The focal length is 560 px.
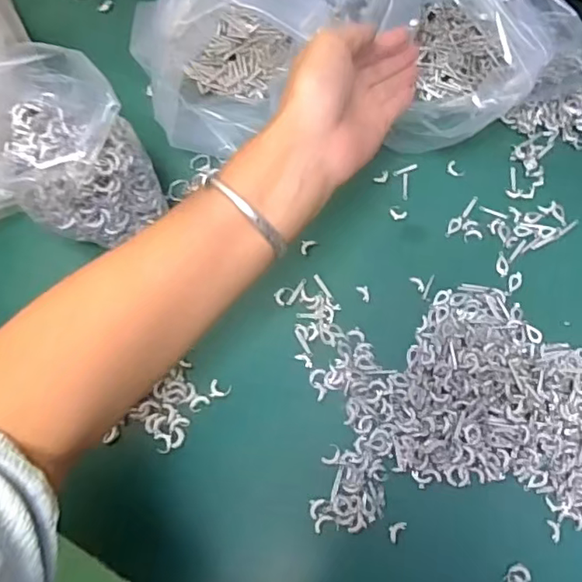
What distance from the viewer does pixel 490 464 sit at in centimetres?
37.5

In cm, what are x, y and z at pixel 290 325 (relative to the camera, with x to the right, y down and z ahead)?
(0.2, 2.6, 42.8)

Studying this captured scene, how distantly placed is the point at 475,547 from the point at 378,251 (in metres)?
0.22

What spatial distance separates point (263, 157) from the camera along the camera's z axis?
29.3cm

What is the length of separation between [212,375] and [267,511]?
0.10 m

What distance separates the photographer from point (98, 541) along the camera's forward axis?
1.294ft

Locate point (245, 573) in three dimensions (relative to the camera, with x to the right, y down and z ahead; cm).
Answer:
(-2.6, 18.3, 37.6)

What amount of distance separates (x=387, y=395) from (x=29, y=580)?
236 mm

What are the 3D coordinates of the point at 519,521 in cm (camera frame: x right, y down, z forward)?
(15.4, 15.5, 36.4)

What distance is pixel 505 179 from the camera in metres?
0.45

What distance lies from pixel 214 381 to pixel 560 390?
0.812ft

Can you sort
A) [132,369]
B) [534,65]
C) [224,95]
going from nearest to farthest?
[132,369]
[534,65]
[224,95]

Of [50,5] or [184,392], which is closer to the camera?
[184,392]

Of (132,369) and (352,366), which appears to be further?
(352,366)

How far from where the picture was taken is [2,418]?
0.886 ft

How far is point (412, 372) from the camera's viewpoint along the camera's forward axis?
1.321 feet

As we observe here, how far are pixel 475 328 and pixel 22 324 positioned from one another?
28.8cm

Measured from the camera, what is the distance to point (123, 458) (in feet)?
1.34

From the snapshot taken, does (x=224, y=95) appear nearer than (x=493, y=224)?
No

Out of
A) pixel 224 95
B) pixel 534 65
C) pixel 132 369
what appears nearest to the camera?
pixel 132 369

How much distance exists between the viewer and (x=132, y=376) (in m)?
0.30

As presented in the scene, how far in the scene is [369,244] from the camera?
445mm

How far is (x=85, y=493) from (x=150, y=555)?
0.202 ft
